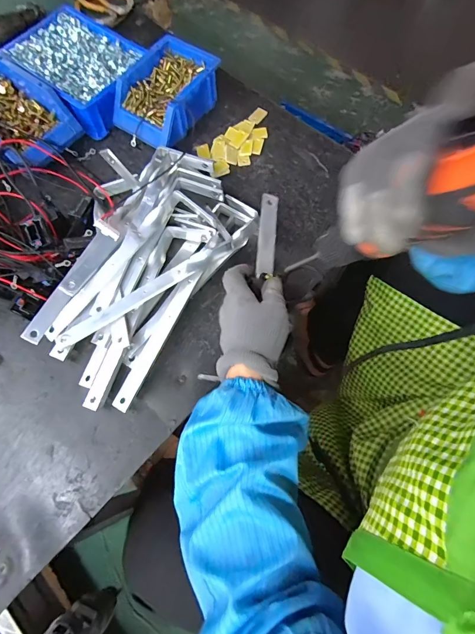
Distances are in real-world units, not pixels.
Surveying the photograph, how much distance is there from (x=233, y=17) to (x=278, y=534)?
2.338m

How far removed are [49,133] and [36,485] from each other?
0.474m

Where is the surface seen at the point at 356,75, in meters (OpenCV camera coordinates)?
(0.572, -1.156, 1.653)

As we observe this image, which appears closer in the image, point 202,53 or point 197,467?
point 197,467

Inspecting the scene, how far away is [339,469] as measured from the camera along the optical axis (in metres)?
0.489

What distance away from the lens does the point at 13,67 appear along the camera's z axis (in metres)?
0.507

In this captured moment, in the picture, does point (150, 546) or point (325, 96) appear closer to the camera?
point (150, 546)

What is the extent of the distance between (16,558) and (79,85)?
24.24 inches

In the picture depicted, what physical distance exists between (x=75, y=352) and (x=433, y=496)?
1.292 feet

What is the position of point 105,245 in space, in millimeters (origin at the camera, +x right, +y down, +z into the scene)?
(-173, -94, 455)

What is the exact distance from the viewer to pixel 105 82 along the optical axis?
0.525m

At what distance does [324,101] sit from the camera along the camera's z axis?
5.256 feet

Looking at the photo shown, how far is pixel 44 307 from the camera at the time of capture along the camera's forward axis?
0.434 meters

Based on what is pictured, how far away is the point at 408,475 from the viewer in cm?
24.7

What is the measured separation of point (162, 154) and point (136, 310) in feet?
0.794

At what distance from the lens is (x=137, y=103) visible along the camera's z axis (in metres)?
0.514

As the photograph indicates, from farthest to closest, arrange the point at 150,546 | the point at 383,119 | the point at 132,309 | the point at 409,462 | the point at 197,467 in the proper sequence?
1. the point at 383,119
2. the point at 150,546
3. the point at 132,309
4. the point at 197,467
5. the point at 409,462

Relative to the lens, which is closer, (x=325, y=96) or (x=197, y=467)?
(x=197, y=467)

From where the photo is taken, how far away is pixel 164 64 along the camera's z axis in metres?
0.532

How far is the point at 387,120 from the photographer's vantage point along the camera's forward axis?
151.9 cm

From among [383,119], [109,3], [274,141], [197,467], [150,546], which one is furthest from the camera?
[383,119]

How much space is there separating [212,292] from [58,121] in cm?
36.6

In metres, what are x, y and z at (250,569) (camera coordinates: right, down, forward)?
(0.010, 0.183, 0.261)
